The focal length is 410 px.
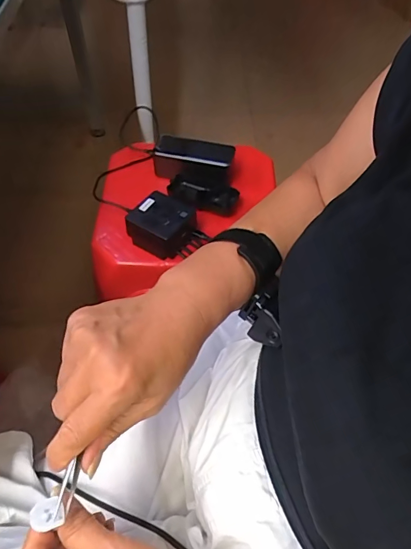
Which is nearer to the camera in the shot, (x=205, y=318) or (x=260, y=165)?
(x=205, y=318)

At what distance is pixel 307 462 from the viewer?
0.227 metres

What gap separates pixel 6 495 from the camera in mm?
348

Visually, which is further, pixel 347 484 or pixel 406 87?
pixel 406 87

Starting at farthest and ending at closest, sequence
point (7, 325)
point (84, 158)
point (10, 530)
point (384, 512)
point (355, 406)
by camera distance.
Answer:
point (84, 158)
point (7, 325)
point (10, 530)
point (355, 406)
point (384, 512)

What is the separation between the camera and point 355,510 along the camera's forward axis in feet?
0.639

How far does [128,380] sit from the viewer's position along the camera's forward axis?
9.63 inches

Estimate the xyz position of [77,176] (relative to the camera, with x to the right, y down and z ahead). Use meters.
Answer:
(-0.436, -0.334, 1.434)

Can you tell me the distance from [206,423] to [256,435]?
48 mm

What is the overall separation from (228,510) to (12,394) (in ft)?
2.137

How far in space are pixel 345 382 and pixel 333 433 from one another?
2.8cm

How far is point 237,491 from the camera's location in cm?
28.9

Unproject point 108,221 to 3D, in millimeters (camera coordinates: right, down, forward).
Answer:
(-152, -83, 654)

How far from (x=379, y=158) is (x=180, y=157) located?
0.417 meters

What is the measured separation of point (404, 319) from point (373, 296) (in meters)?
0.023

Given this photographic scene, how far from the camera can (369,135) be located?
0.318 metres

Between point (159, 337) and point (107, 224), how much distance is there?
423 millimetres

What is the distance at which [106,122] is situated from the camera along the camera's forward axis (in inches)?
56.26

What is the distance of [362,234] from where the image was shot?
273 mm

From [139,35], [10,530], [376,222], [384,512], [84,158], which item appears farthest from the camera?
[84,158]

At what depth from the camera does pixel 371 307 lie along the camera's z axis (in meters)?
0.238

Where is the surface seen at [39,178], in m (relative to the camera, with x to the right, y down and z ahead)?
(-0.538, -0.308, 1.363)

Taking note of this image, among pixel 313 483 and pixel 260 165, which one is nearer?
pixel 313 483
